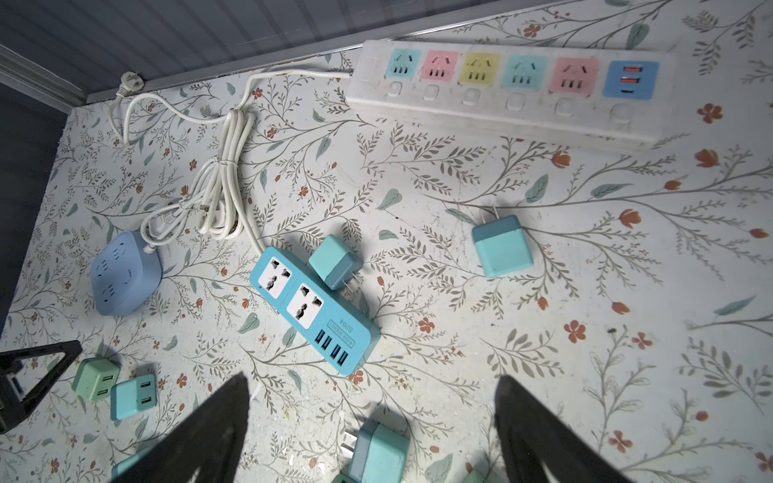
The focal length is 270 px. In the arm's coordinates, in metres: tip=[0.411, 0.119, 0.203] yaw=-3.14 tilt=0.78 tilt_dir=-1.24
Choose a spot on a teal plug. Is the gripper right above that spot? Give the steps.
Teal plug: at (497, 237)
Spot straight below the gripper: (428, 339)
Offset right in the image ≈ 0.069 m
Offset up in the image ≈ 0.086 m
Image right, in the arm's axes = (cos(yaw), sin(yaw)) = (cos(-3.14), sin(-3.14)) = (-1.000, -0.002)
Image up, in the arm's axes = (-sin(yaw), cos(yaw)) = (0.002, -1.000)
Move = offset right · image right + offset up · image up = 0.069 · (-1.000, -0.002) + 0.086 · (0.002, -1.000) = (-0.069, -0.086) m
New position = tip + move = (0.411, 0.119) + (-0.069, -0.086) = (0.342, 0.033) m
Distance to move = √((-0.069)² + (-0.086)²) = 0.110 m
Lined up (within 0.02 m)? 0.110 ≥ 0.02, so no
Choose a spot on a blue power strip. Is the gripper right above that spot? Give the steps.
Blue power strip: at (326, 319)
Spot straight below the gripper: (428, 339)
Offset right in the image ≈ -0.099 m
Offset up in the image ≈ 0.018 m
Image right, in the arm's axes = (cos(yaw), sin(yaw)) = (cos(-3.14), sin(-3.14)) = (-1.000, -0.002)
Image up, in the arm's axes = (-sin(yaw), cos(yaw)) = (0.002, -1.000)
Move = offset right · image right + offset up · image up = -0.099 · (-1.000, -0.002) + 0.018 · (0.002, -1.000) = (0.099, -0.018) m
New position = tip + move = (0.411, 0.119) + (0.099, -0.018) = (0.510, 0.101) m
Distance to move = √(0.099² + (-0.018)²) = 0.101 m
Lined up (within 0.02 m)? 0.101 ≥ 0.02, so no
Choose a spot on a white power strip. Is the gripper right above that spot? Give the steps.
White power strip: at (586, 98)
Spot straight below the gripper: (428, 339)
Offset right in the image ≈ 0.153 m
Offset up in the image ≈ 0.197 m
Image right, in the arm's axes = (cos(yaw), sin(yaw)) = (cos(-3.14), sin(-3.14)) = (-1.000, -0.002)
Image up, in the arm's axes = (-sin(yaw), cos(yaw)) = (0.002, -1.000)
Move = offset right · image right + offset up · image up = 0.153 · (-1.000, -0.002) + 0.197 · (0.002, -1.000) = (-0.153, -0.197) m
New position = tip + move = (0.411, 0.119) + (-0.153, -0.197) = (0.258, -0.078) m
Distance to move = √((-0.153)² + (-0.197)²) = 0.249 m
Lined up (within 0.02 m)? 0.249 ≥ 0.02, so no
